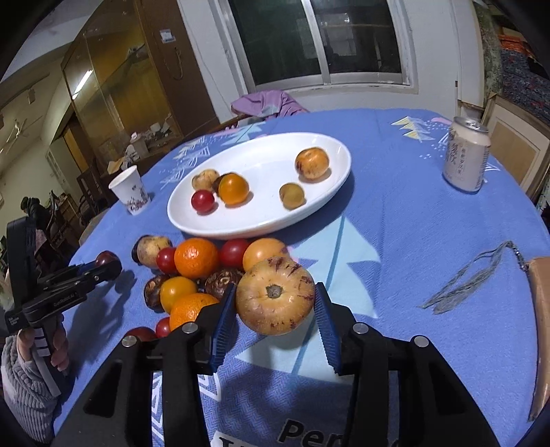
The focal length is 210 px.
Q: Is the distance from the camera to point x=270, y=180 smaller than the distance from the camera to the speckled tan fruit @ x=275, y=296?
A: Nope.
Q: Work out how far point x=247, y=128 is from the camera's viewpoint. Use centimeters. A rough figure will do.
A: 54 centimeters.
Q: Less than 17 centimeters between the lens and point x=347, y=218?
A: Nope.
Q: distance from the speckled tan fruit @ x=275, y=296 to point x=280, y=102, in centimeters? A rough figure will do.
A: 109 centimeters.
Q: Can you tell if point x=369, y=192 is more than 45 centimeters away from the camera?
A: Nope.
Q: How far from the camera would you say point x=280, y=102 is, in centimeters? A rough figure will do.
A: 94 centimeters.
